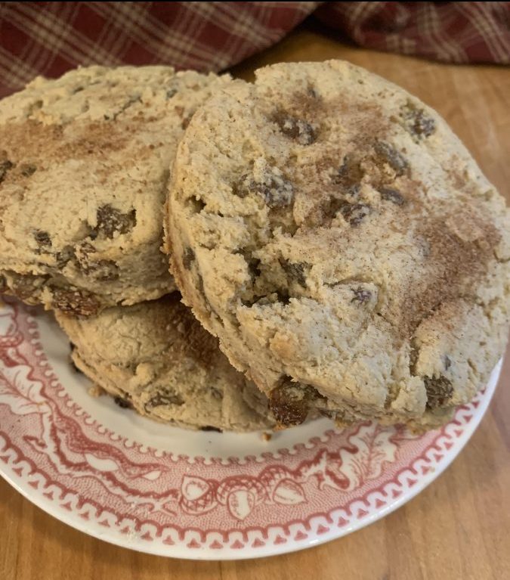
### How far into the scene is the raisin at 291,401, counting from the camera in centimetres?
19.6 cm

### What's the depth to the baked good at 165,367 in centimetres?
22.5 cm

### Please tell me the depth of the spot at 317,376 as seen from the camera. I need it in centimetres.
18.9 cm

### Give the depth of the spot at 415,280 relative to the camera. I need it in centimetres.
20.7 cm

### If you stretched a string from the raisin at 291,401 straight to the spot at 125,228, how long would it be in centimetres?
5.6 cm

